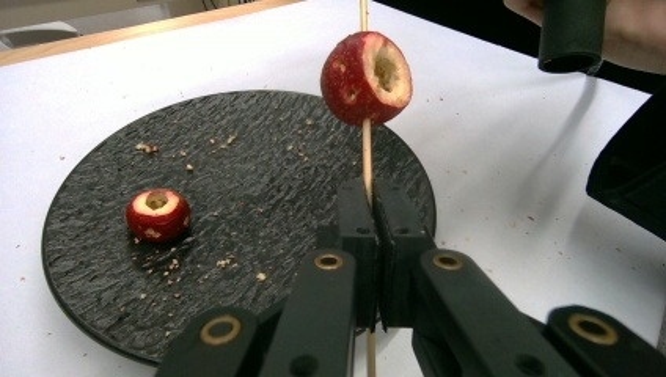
Seen from the camera, point <611, 32> lies at a depth of 15.0 cm.
Point <222, 25> and point <299, 30> sit about 9.6 cm from each other.
Relative to the camera, point <401, 126> sits at a depth of 29.2 cm.
The segment joining point <401, 126> and point <161, 27> has a length of 34.2 cm.
In this photo, of point <88, 57> and point <161, 27>, the more distant one is point <161, 27>.
Point <299, 30> is at a depth of 42.8 cm.
A straight line from point <379, 242> to point <611, 32> would be 15.4 cm long.
